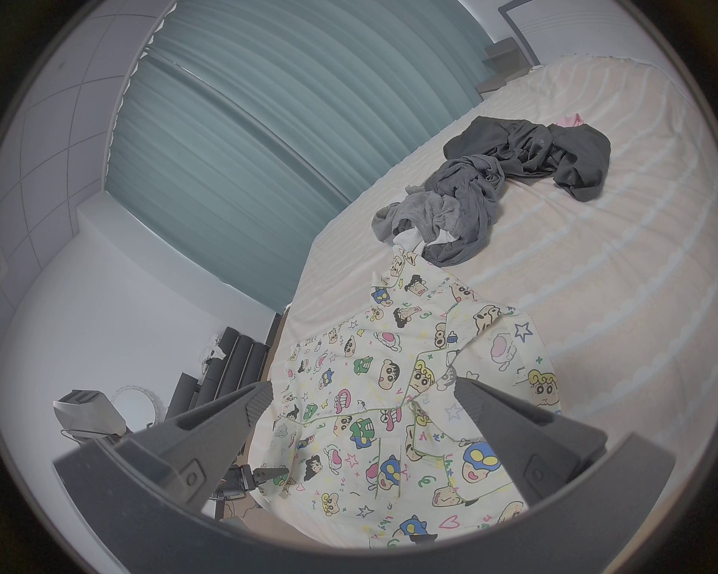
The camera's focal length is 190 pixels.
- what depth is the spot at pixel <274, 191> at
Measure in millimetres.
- 1375 millimetres
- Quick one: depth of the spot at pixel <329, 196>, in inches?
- 55.9 inches
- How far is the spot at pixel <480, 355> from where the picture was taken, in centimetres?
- 22.0 centimetres
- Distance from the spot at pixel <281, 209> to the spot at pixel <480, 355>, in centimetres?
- 167.4 centimetres
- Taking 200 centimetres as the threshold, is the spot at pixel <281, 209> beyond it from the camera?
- no
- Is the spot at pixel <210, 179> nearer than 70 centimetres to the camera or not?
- no
